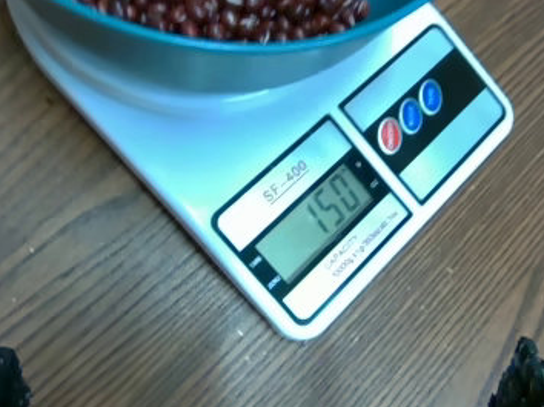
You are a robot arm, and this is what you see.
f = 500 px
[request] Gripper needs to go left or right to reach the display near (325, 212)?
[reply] right
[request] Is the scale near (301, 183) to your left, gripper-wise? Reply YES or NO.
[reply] NO
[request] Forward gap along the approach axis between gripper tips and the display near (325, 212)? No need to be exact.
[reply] 4 in
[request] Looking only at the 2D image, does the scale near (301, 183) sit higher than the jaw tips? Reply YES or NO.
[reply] YES
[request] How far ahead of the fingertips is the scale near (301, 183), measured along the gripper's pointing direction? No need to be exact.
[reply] 4 in
